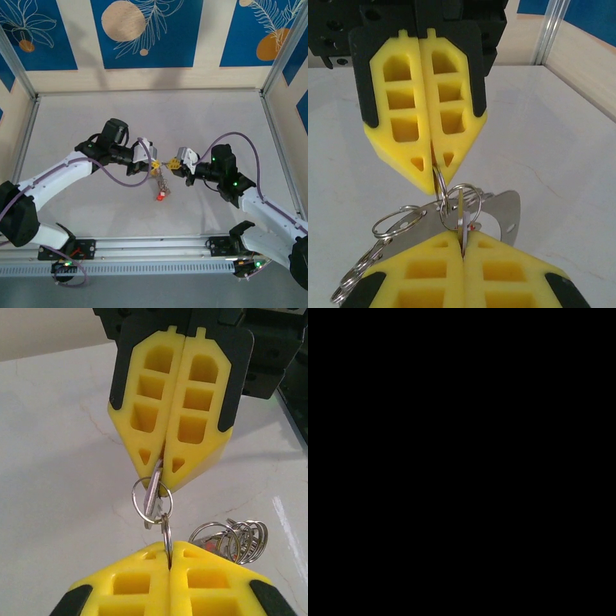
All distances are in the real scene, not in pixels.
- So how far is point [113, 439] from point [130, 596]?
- 35.3cm
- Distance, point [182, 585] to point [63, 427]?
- 41.5cm
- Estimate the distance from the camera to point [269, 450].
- 34.4cm
